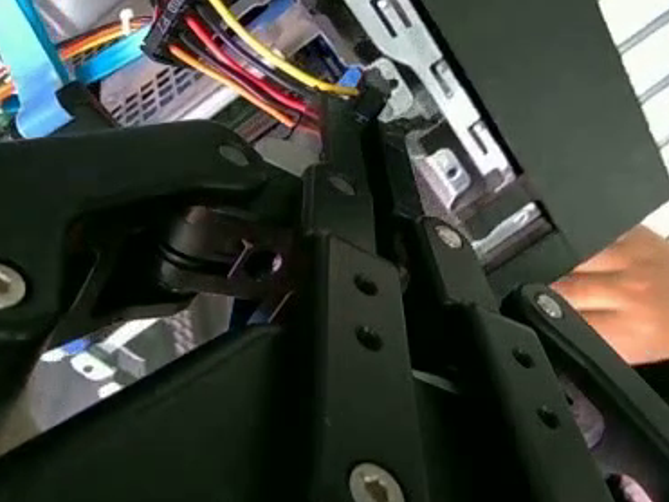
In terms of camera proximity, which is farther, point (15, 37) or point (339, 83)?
point (339, 83)

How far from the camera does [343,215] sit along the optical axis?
11.0cm

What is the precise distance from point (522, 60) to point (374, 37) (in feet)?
0.12

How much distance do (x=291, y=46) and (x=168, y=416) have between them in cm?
13.4

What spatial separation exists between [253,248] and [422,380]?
0.107 feet

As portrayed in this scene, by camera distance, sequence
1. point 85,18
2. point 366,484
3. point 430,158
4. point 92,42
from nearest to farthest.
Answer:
point 366,484
point 430,158
point 92,42
point 85,18

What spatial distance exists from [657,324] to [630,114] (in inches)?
11.79

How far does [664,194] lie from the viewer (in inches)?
8.36

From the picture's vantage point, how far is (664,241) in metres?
0.48

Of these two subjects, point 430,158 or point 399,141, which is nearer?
point 399,141

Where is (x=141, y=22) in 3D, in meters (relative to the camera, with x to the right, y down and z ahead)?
(-0.066, -0.079, 0.237)

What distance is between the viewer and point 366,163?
14.7cm

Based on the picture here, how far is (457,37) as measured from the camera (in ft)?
0.54

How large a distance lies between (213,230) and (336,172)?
0.03 meters

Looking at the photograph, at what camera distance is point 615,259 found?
17.82 inches

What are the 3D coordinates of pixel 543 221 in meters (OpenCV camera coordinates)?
(0.061, -0.009, 0.212)

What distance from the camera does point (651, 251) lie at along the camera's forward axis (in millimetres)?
465

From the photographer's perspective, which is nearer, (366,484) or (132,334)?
(366,484)

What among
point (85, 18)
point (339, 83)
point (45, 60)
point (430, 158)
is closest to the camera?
point (45, 60)

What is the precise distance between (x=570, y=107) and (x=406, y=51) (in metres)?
0.05

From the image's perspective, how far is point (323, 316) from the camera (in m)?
0.08

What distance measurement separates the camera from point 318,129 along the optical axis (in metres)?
0.14

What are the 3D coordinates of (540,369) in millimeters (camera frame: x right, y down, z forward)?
(26, 15, 94)
